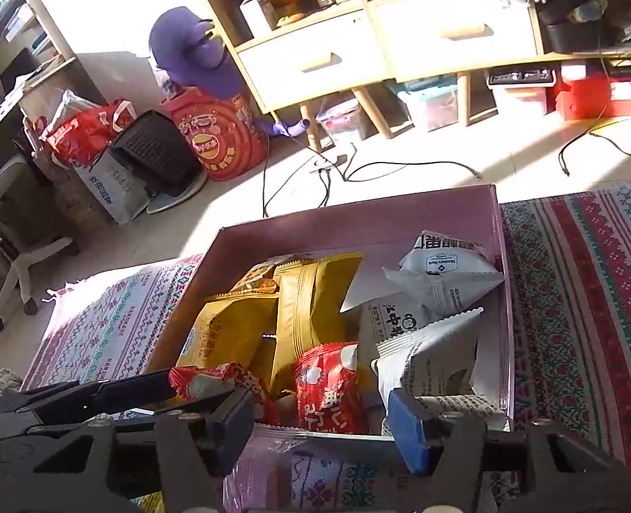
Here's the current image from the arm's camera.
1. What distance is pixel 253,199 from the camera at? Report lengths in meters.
1.212 m.
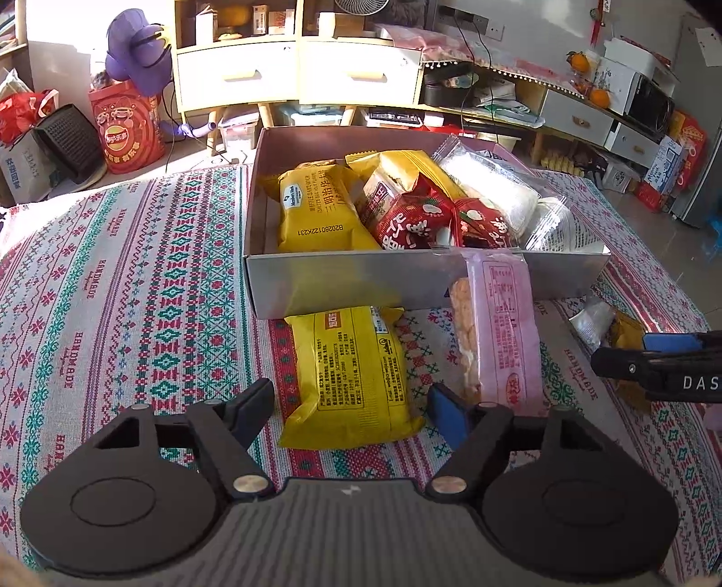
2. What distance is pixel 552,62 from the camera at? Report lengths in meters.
1.021 m.
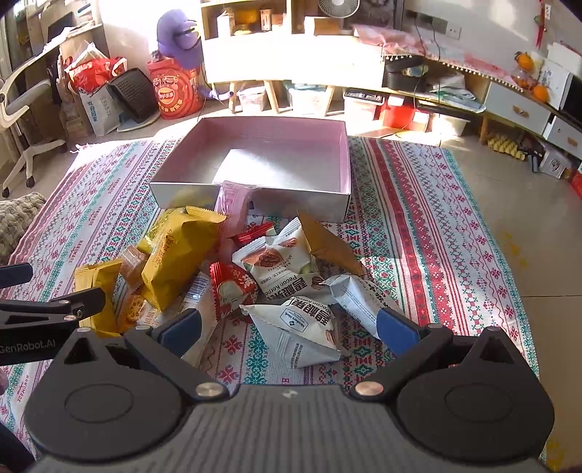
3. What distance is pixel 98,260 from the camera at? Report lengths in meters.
0.296 m.
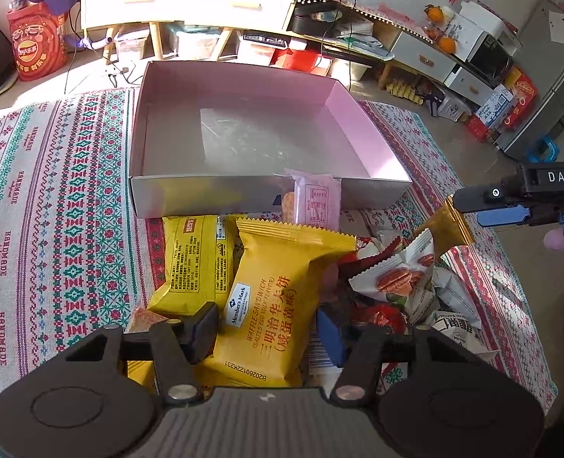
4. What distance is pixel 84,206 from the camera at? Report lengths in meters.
0.195 m.
